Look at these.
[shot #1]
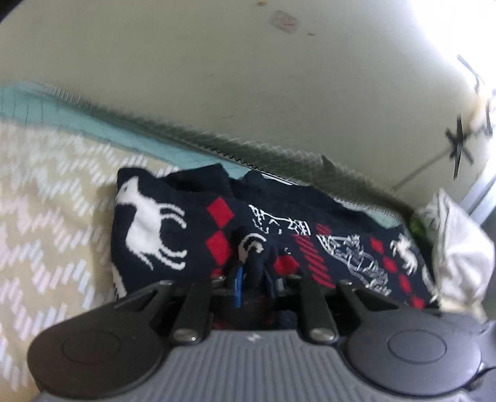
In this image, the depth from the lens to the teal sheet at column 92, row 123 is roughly 0.21 m.
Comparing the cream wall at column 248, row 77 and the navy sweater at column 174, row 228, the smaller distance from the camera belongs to the navy sweater.
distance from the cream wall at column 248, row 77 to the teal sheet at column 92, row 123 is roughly 0.20 m
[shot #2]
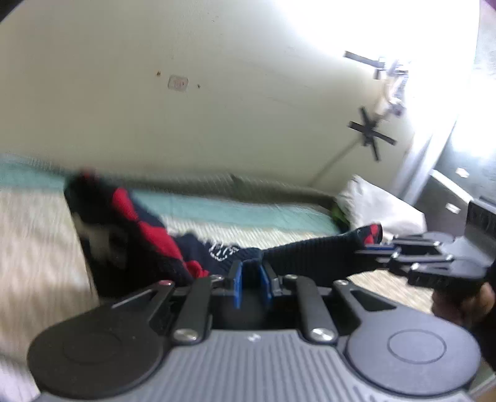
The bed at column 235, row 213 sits 0.44 m from the camera.
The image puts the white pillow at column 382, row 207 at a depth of 0.50 m.
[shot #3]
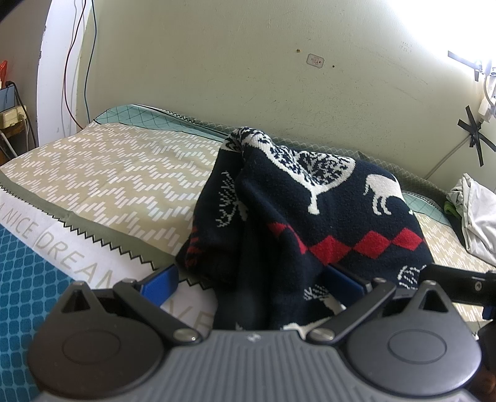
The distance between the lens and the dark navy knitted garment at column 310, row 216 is 0.14 m.
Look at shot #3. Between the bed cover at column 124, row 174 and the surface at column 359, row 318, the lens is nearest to the surface at column 359, row 318.
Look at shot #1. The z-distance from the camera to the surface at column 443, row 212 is 0.36 m.
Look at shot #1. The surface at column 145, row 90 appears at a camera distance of 0.24 m.
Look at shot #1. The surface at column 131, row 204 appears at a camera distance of 0.13 m.
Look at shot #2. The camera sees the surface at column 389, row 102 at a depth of 0.47 m.
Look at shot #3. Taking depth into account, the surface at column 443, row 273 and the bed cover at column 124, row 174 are 0.31 m apart.
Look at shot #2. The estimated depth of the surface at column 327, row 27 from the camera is 0.36 m.
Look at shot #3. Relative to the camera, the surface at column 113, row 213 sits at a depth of 0.18 m.
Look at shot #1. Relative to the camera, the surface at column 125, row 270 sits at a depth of 0.11 m.
